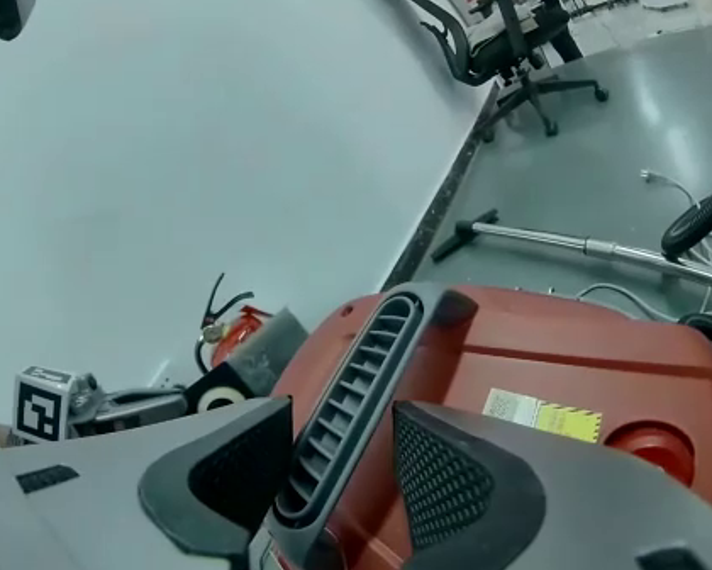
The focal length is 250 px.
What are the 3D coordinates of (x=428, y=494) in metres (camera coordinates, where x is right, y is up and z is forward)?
(0.027, -0.078, 0.080)

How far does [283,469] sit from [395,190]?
2.776 ft

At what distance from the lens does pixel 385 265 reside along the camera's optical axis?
798 mm

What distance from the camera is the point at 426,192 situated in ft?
3.043

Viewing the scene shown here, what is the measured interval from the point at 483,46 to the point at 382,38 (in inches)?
16.54

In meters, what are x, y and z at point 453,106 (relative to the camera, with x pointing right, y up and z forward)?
(0.506, 0.898, 1.101)

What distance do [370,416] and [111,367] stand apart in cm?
56.5

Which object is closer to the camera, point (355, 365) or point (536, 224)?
point (355, 365)

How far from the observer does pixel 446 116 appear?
3.459ft

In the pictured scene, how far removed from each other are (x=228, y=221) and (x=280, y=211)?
13.0 cm

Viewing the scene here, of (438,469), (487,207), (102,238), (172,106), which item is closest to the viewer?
(438,469)

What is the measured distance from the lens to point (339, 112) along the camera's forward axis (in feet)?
2.256

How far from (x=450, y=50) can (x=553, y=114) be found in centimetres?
58.0

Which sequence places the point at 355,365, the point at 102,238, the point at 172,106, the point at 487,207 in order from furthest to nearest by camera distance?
the point at 487,207 → the point at 172,106 → the point at 102,238 → the point at 355,365

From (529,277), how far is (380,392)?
633 millimetres

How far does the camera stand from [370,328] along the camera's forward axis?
11.7 cm

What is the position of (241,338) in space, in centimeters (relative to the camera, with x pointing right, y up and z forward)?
(-19.7, -9.4, 41.9)

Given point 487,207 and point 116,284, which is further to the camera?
point 487,207

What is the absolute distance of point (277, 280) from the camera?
58.8 centimetres

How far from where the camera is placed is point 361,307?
16.9 cm

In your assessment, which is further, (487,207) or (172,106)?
(487,207)

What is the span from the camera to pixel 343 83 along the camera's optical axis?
0.695m

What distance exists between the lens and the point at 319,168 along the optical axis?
65.1cm
